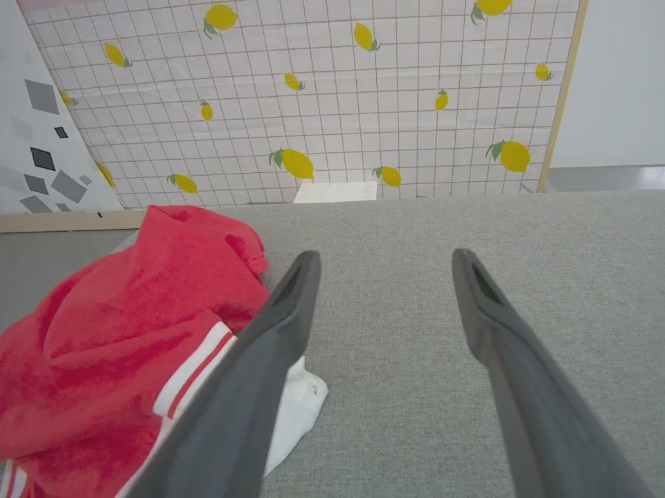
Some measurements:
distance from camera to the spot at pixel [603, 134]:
0.964 meters
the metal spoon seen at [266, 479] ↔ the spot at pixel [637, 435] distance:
No metal spoon visible
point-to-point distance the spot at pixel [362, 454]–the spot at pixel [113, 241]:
1.217 meters
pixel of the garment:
[117, 345]
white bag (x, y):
Can't see any white bag
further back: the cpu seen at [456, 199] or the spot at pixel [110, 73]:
Not found
